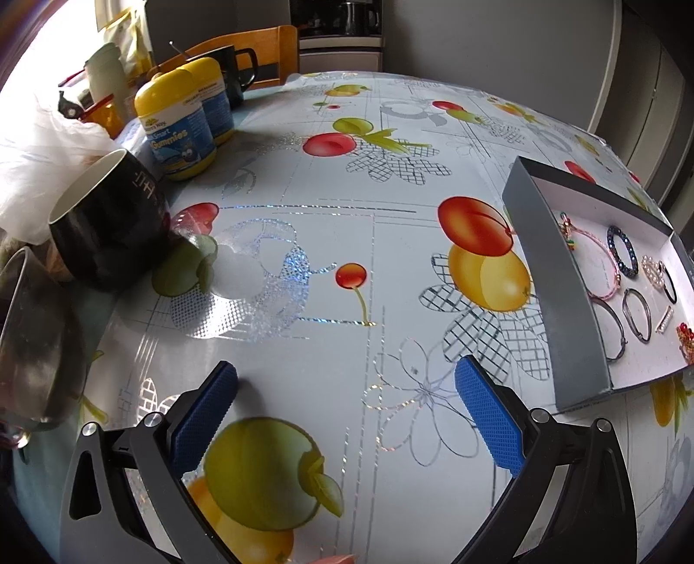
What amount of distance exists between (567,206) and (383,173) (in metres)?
0.170

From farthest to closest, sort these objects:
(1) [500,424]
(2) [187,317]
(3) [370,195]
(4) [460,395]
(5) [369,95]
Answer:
1. (5) [369,95]
2. (3) [370,195]
3. (2) [187,317]
4. (4) [460,395]
5. (1) [500,424]

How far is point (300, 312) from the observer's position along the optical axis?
0.437 feet

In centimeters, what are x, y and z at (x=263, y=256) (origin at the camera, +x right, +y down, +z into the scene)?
(-5.0, -1.8, 15.4)

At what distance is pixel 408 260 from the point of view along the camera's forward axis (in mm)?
151

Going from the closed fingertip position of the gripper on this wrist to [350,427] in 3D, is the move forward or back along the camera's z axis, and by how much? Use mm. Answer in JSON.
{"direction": "back", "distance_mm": 29}

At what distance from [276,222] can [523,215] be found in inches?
6.69

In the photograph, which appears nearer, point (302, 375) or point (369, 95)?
point (302, 375)

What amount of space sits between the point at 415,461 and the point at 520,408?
0.050 m

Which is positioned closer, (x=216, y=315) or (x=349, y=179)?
(x=216, y=315)

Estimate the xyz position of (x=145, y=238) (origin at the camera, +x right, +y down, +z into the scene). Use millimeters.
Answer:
(-127, -31, 131)

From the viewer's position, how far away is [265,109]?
30.8cm

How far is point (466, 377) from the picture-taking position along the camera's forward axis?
9.8 centimetres

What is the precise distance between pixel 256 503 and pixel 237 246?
0.146m

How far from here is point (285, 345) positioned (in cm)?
12.4

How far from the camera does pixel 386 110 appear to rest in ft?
0.947

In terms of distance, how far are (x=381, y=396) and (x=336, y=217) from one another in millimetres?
115

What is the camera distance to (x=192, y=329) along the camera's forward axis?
0.128 meters

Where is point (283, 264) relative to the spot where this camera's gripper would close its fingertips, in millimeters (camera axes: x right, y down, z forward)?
(-37, -47, 20)

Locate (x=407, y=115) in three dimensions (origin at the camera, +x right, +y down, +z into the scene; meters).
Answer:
(0.074, -0.215, 0.280)

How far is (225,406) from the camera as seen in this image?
95mm

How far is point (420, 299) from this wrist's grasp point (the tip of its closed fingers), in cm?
4.8

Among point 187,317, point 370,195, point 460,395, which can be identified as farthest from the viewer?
point 370,195

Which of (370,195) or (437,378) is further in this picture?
(370,195)

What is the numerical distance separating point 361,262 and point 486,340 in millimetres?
81

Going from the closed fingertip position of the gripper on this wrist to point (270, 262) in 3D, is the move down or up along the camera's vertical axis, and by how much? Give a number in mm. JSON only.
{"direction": "up", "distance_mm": 49}

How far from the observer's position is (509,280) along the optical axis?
141 mm
